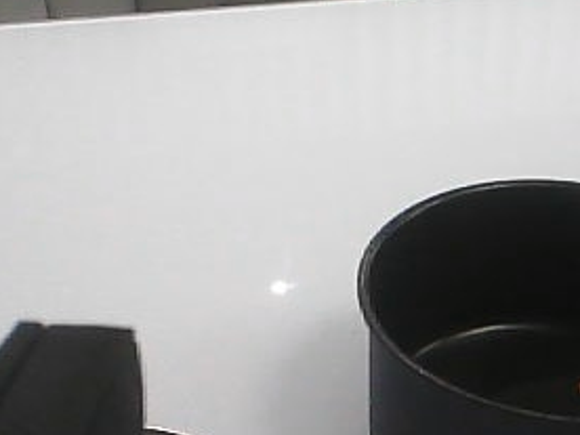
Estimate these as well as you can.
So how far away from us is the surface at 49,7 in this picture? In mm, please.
1340 mm

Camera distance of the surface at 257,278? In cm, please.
57.9 cm

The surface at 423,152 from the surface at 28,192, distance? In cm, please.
25.6 cm

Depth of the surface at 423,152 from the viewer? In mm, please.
700 mm

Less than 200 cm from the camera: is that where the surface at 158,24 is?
yes

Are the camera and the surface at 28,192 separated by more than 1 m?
no

